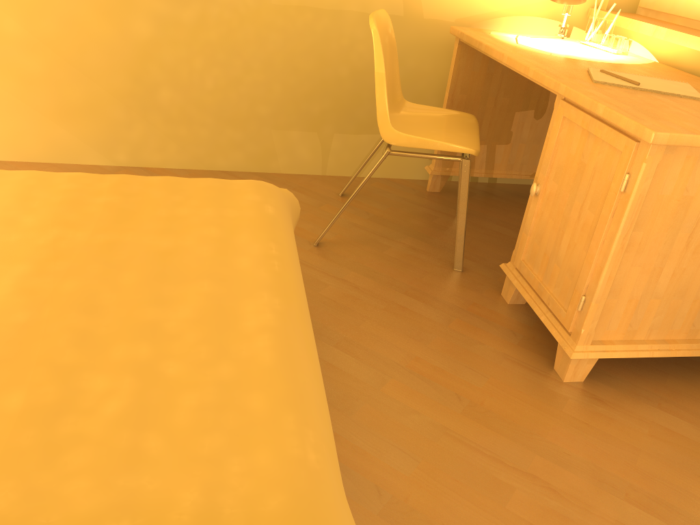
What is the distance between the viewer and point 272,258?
4.04ft

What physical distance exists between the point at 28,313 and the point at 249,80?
1.80m

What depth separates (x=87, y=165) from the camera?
2.62 m

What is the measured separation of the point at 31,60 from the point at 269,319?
6.42 feet

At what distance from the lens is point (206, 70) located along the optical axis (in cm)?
252

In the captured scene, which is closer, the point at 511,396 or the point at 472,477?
the point at 472,477

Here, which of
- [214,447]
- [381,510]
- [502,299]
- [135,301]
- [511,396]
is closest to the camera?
[214,447]

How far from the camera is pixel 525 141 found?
275 cm

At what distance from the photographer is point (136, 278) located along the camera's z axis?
3.63ft

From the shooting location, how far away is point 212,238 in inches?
50.0

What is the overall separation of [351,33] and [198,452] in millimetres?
2149

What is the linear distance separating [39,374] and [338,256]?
4.50ft

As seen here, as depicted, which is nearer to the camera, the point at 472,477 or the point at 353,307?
the point at 472,477

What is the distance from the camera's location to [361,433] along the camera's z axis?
4.66 feet

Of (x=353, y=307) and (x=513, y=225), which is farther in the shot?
(x=513, y=225)

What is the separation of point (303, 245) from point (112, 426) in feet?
4.74

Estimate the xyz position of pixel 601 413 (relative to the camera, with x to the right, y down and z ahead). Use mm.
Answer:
(657, 395, 1581)

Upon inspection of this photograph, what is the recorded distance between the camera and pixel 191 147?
2664 millimetres

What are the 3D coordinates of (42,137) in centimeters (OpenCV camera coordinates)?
(-129, -52, 253)

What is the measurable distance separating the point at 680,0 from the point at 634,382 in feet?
5.21

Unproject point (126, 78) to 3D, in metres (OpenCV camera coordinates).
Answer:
(-0.91, -0.75, 2.48)

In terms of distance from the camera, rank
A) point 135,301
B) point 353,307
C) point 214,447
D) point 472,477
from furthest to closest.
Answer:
point 353,307 → point 472,477 → point 135,301 → point 214,447

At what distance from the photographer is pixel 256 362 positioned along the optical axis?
0.94 meters
